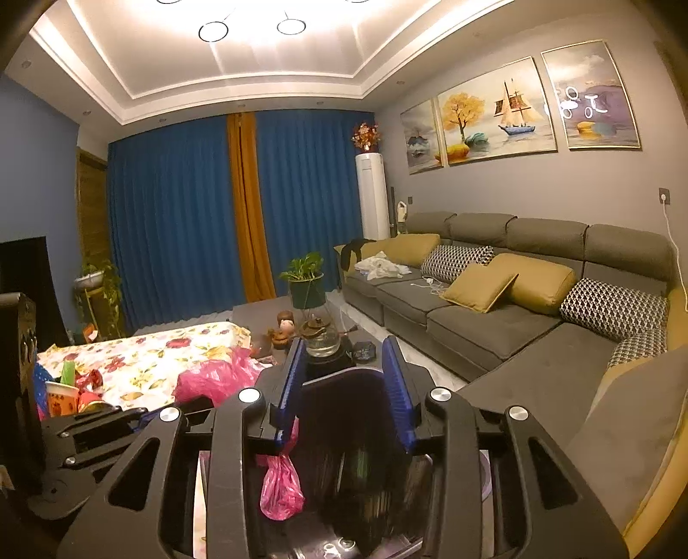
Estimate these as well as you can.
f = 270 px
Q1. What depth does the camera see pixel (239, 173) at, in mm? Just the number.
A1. 2826

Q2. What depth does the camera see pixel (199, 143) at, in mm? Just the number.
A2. 2567

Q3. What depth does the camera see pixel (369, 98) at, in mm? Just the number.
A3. 2747

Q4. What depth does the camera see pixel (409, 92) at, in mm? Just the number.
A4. 2481

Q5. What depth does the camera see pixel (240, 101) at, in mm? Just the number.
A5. 2355

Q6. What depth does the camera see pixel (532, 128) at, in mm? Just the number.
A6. 1332

